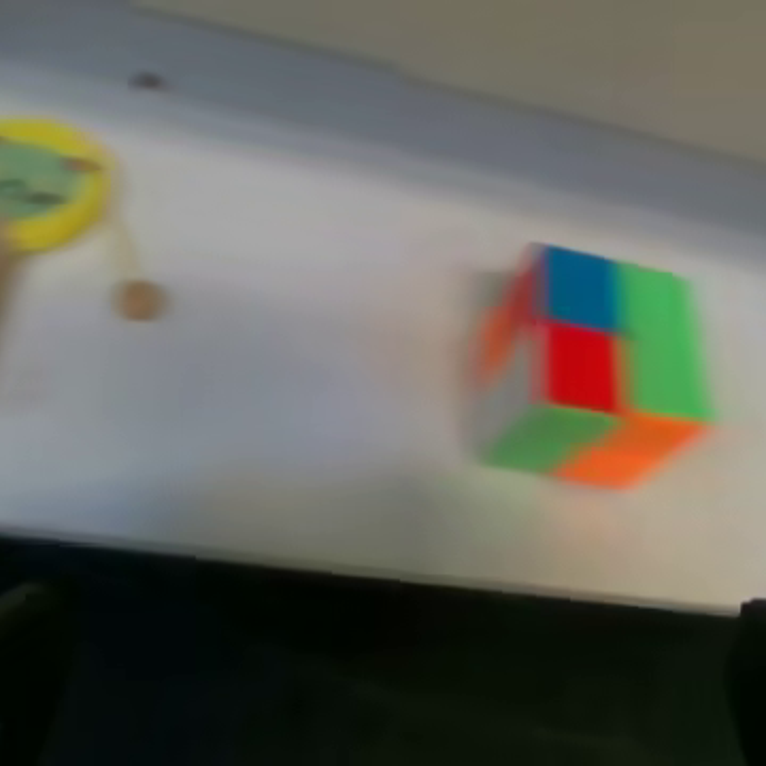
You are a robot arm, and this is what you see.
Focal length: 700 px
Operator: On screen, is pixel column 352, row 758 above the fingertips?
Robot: No.
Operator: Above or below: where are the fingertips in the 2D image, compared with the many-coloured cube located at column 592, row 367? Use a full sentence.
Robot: In the 2D image, the fingertips are below the many-coloured cube located at column 592, row 367.
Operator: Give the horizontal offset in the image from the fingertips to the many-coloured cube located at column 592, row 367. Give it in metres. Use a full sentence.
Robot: The left/right gap between the gripper fingers and the many-coloured cube located at column 592, row 367 measures 0.050 m right.
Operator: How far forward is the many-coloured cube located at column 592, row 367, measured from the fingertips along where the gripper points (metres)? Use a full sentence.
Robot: Moving straight along its axis, the tool tip reaches the level of the many-coloured cube located at column 592, row 367 after 0.094 m.
